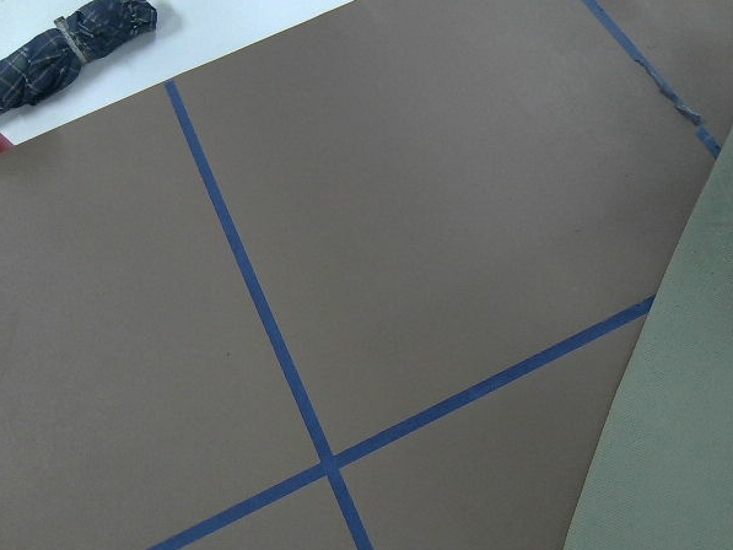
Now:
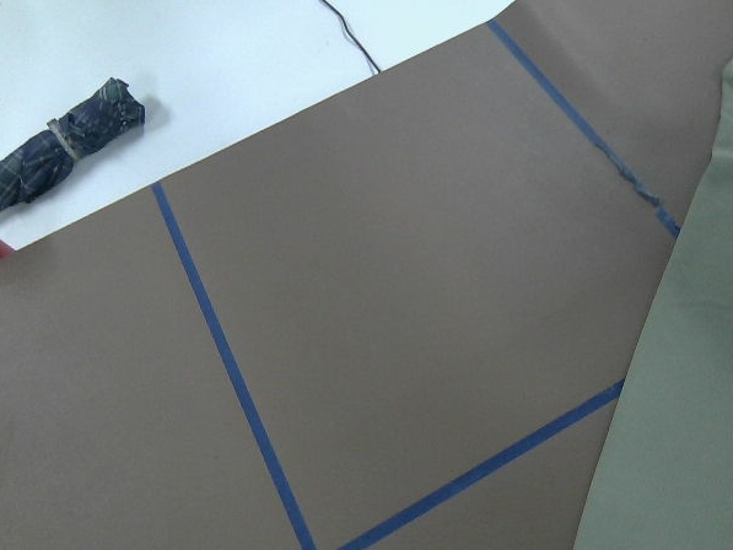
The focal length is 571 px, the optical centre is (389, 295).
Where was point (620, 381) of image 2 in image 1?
[651, 296]
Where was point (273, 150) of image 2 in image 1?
[295, 50]
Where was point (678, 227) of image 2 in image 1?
[718, 147]
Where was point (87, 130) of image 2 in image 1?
[96, 31]
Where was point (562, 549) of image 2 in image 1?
[584, 459]
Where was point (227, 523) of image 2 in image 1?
[237, 420]
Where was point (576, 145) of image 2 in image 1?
[615, 59]
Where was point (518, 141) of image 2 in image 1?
[554, 53]
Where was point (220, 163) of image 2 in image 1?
[238, 61]
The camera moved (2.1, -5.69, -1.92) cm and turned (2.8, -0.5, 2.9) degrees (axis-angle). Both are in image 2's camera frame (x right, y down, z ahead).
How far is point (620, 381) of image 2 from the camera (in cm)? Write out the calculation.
Match in image 1: (651, 296)
Lens distortion: small
Without the rotation = (651, 296) rotated by (-2.8, 0.5, -2.9) degrees = (658, 311)
Parallax in y = 311 - 381 = -70 px
Pixels from centre = 311 - 295 = 16 px
Depth = (focal length * move down - pixels from centre * move ahead) / parallax = (571 * (-5.69) - 16 * (-1.92)) / (-70) = (-3248.99 - (-30.72)) / (-70) = -3218.27 / (-70) = 46.0 cm
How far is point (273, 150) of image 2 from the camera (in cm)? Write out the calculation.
Match in image 1: (295, 50)
Lens distortion: small
Without the rotation = (295, 50) rotated by (-2.8, 0.5, -2.9) degrees = (291, 88)
Parallax in y = 88 - 150 = -62 px
Pixels from centre = 88 - 295 = -207 px
Depth = (focal length * move down - pixels from centre * move ahead) / parallax = (571 * (-5.69) - (-207) * (-1.92)) / (-62) = (-3248.99 - 397.44) / (-62) = -3646.43 / (-62) = 58.8 cm
